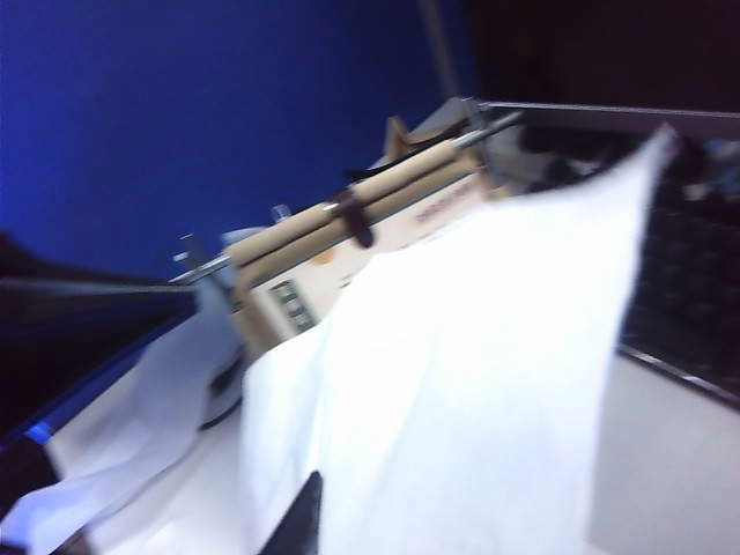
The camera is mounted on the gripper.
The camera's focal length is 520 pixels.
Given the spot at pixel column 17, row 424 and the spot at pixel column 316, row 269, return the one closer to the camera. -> the spot at pixel column 17, row 424
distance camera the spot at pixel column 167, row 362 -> around 0.437 m
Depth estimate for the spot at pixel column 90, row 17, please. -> around 0.381 m
